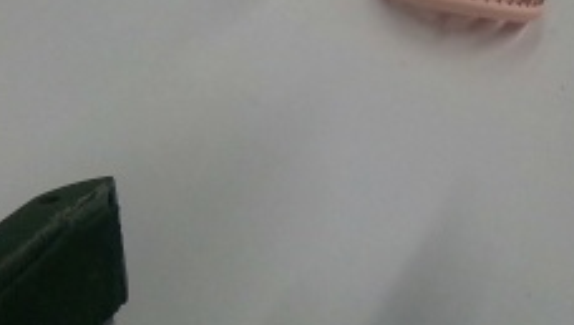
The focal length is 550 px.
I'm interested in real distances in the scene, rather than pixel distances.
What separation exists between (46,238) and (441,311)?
0.375ft

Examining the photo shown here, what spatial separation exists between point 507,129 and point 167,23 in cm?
13.0

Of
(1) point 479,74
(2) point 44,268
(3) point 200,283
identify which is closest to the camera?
(2) point 44,268

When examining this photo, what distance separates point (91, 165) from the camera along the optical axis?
0.172 m

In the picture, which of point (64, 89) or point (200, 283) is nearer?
point (200, 283)

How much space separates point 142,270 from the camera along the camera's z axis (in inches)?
6.07

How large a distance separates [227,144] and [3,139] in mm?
67

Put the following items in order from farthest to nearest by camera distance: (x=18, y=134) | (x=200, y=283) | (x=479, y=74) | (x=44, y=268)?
(x=479, y=74) → (x=18, y=134) → (x=200, y=283) → (x=44, y=268)

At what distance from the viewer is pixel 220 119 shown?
0.184 m

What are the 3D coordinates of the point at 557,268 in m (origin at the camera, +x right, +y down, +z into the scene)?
(0.084, 0.033, 0.161)

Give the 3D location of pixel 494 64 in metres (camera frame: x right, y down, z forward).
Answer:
(0.082, -0.039, 0.208)

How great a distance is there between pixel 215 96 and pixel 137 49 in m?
0.035

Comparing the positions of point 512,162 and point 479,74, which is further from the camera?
point 479,74

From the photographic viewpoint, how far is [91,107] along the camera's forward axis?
0.184m

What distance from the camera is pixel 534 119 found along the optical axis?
0.194m

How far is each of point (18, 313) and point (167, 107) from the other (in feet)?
0.413

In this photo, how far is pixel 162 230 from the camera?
6.36 inches

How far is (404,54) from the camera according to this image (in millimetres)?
208

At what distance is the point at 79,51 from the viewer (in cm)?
19.7

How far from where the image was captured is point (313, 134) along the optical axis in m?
0.184

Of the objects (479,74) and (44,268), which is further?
(479,74)

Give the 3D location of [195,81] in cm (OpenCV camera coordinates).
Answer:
(-3.1, -2.8, 19.3)

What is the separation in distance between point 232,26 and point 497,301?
13.4cm
